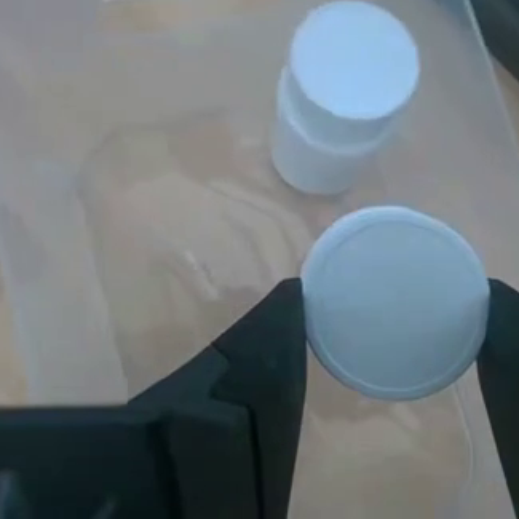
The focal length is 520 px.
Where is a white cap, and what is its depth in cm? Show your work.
Position in the image: (393, 278)
Edges: (395, 206), (395, 398)
Apparent size = 398 - 206 = 192 px
Physical size ≈ 3.6 cm
Distance from the camera = focal length * physical size / apparent size = 520 * 3.6 / 192 = 9.8 cm
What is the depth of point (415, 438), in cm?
19.8
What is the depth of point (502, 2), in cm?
21.7
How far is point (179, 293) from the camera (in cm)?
19.3
